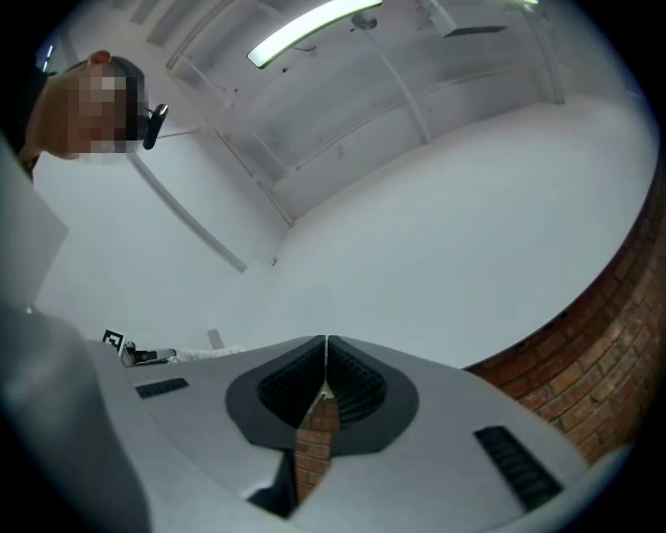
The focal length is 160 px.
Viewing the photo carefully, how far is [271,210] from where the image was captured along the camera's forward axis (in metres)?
1.571

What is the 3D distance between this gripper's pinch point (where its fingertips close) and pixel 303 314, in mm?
656

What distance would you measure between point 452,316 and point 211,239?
1.307 m

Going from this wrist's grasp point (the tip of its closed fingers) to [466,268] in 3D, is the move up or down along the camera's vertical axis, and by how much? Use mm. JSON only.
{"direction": "up", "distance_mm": 33}

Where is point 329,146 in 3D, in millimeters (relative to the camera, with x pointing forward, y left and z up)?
(1331, 15, 1124)

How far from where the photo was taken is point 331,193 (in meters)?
1.633

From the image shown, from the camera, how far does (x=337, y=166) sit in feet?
4.751

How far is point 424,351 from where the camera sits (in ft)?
1.138

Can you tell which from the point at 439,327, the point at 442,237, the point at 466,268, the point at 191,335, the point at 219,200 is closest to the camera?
the point at 439,327

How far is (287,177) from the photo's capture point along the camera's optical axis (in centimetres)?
154.6

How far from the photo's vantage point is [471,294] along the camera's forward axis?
13.91 inches

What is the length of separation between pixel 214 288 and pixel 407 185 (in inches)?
55.67

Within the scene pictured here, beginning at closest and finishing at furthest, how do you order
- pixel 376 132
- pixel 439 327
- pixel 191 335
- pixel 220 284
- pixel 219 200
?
pixel 439 327
pixel 191 335
pixel 220 284
pixel 219 200
pixel 376 132

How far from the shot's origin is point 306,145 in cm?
149.6

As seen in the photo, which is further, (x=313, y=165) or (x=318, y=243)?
(x=313, y=165)

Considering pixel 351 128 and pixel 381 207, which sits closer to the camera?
pixel 381 207

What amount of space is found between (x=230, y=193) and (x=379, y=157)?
144.1cm

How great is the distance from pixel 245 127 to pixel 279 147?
0.476m

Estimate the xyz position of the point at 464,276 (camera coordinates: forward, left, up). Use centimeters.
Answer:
(39.7, -41.0, -4.5)

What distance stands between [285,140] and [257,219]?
0.981 m

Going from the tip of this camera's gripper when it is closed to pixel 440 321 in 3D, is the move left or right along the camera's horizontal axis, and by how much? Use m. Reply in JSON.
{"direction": "right", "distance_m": 0.311}

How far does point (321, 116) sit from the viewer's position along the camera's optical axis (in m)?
1.292

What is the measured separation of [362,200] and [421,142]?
977mm

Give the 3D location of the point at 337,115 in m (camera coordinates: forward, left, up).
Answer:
(1.277, -0.070, 1.517)

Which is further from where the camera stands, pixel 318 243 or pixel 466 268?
pixel 318 243

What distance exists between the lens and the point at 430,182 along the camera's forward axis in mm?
805

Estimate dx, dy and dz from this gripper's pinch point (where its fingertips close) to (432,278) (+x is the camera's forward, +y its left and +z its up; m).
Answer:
(0.360, -0.342, -0.002)
